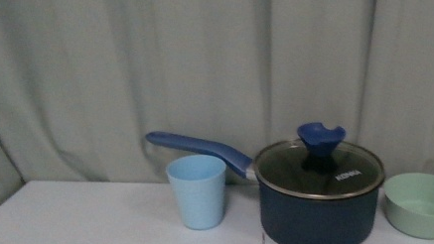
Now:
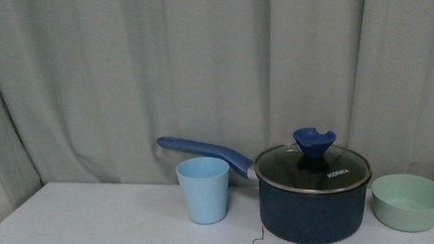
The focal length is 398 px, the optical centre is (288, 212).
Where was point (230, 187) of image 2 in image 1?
[228, 187]
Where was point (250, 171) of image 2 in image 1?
[249, 170]
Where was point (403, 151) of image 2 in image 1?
[419, 148]
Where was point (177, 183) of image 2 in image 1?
[169, 183]
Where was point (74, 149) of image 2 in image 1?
[56, 145]
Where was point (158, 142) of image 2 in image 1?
[148, 138]
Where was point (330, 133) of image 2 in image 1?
[338, 129]
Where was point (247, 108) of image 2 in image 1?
[246, 100]
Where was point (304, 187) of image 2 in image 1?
[309, 192]
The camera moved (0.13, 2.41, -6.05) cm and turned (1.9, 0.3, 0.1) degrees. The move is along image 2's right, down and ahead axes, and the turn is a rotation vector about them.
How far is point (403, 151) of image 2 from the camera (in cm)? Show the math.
Same point in image 1: (419, 148)
Lens distortion: small
Without the rotation = (419, 148) rotated by (-1.9, -0.3, -0.1) degrees = (416, 161)
Shift in x = 416 − 403 = 13 px
Pixels from centre = 416 − 288 = 128 px
Depth = (focal length × move right − pixels from centre × move ahead) ÷ shift = (398 × 0.13 − 128 × (-6.05)) ÷ 13 = (51.74 − (-774.4)) ÷ 13 = 826.14 ÷ 13 = 63.5 cm
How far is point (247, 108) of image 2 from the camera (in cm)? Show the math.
Same point in image 1: (246, 100)
Lens distortion: small
Without the rotation = (246, 100) rotated by (-1.9, -0.3, -0.1) degrees = (244, 114)
Shift in y = 114 − 108 = 6 px, too small to triangulate
Depth ≈ 60.7 cm
